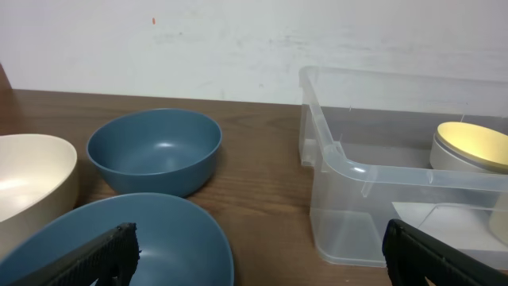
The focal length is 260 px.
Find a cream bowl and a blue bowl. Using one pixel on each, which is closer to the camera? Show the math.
Cream bowl: at (37, 155), depth ≈ 32.2 cm
Blue bowl: at (152, 149), depth ≈ 40.4 cm
Depths: 32.2 < 40.4
Closer: cream bowl
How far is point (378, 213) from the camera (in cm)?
21.8
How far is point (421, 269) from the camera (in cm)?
6.9
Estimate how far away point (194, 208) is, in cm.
24.0
